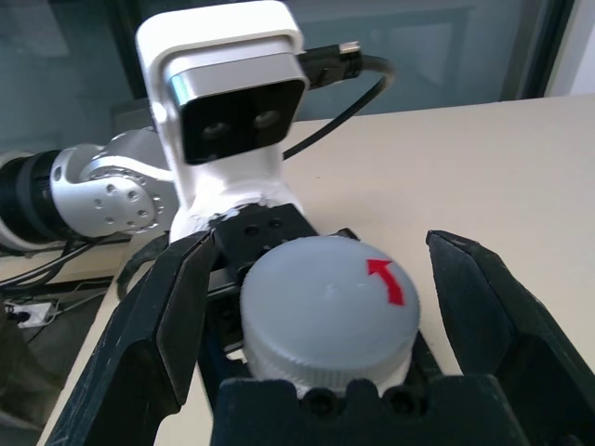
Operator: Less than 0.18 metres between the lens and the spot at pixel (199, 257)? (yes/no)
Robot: yes
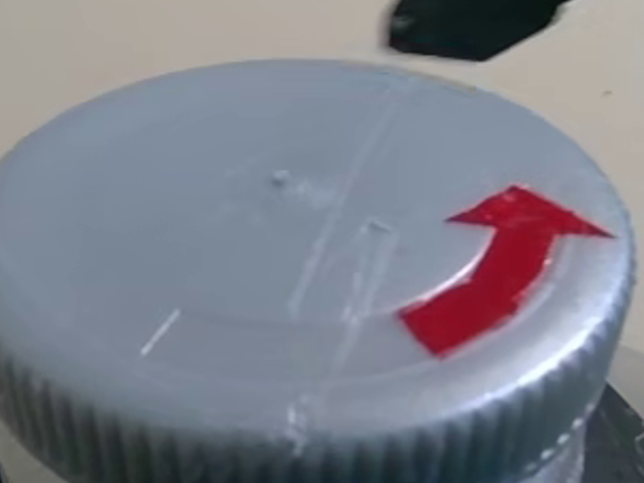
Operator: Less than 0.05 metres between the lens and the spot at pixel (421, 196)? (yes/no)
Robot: no
